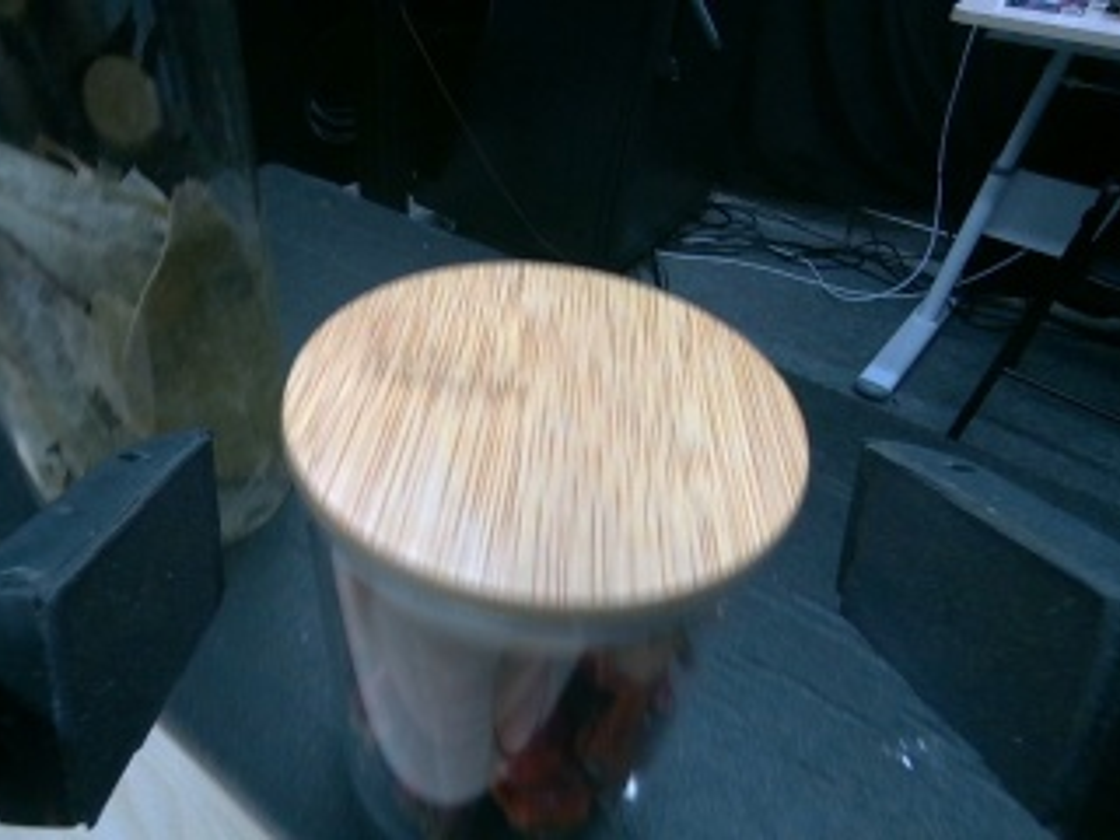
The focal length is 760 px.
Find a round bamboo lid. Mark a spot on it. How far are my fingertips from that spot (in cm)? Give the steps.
Where the fingertips would meet: pixel (520, 463), depth ~ 11.2 cm
Round bamboo lid: pixel (547, 435), depth ~ 9.3 cm
Forward = object depth - fingertip depth = 9.3 - 11.2 = -1.9 cm
Right of the fingertips ~ 0.2 cm
Down from the fingertips ~ -0.5 cm
Straight-line distance = sqrt(forward**2 + right**2 + down**2) = sqrt((-1.9)**2 + 0.2**2 + (-0.5)**2) = 2.0 cm
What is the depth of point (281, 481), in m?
0.19
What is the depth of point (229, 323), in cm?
15.9
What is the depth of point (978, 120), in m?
1.66
